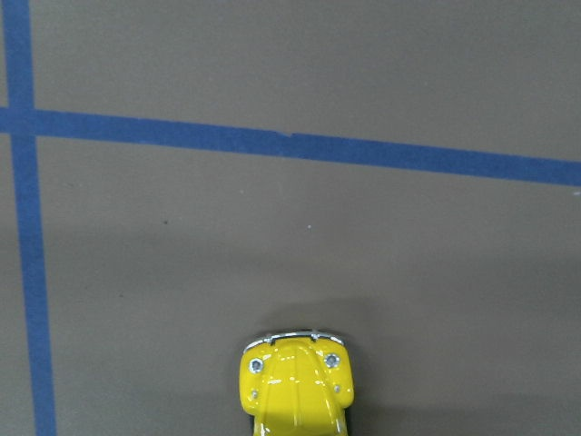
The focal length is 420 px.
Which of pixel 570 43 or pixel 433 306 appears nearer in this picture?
pixel 570 43

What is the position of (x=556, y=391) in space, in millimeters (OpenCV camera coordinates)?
(129, 83, 203)

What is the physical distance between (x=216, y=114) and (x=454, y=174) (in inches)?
3.89

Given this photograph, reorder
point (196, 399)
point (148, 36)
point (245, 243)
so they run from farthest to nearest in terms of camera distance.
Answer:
1. point (196, 399)
2. point (245, 243)
3. point (148, 36)

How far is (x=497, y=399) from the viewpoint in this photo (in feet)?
0.67

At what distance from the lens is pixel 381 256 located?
0.18 meters

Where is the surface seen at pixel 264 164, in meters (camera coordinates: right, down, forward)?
(-0.010, -0.022, 0.170)

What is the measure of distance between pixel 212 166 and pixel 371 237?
0.07 meters

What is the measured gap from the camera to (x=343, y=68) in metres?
0.16

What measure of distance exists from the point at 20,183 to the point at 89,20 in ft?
0.23

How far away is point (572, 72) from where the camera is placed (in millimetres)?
162

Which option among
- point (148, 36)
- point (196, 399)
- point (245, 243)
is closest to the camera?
point (148, 36)

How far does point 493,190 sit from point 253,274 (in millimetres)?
107

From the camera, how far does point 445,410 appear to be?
0.20 m

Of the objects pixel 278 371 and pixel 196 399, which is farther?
pixel 196 399

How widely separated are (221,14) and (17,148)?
0.10 m

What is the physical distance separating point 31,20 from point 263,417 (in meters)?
0.17

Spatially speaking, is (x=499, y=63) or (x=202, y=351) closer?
(x=499, y=63)

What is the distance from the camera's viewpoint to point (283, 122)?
0.544ft

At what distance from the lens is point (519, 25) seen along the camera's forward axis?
0.16m

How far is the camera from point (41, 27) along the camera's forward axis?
0.15 meters

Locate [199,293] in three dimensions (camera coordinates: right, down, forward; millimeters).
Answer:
(-40, 33, 186)

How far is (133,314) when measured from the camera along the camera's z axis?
18.8cm
